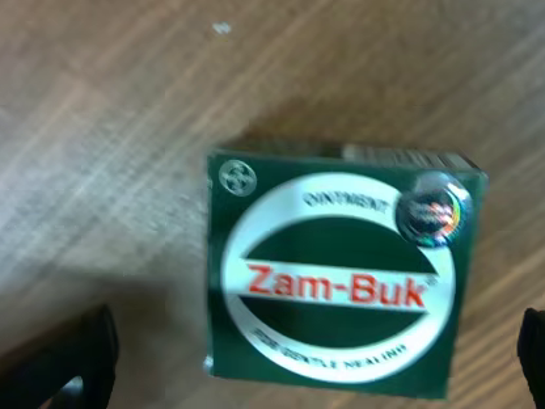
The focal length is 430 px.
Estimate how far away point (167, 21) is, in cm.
12.2
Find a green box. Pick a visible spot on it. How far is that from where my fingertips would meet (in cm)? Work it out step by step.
Where the fingertips would meet: at (327, 327), depth: about 9.5 cm
Green box: at (342, 230), depth: about 10.1 cm
Ahead = object depth - fingertip depth = 10.1 - 9.5 = 0.6 cm
Right of the fingertips: about 0.3 cm
Down from the fingertips: about -2.1 cm
Straight-line distance = sqrt(ahead^2 + right^2 + down^2) = sqrt(0.6^2 + 0.3^2 + (-2.1)^2) = 2.2 cm
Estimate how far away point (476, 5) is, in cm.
11.2
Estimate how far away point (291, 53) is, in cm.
12.0
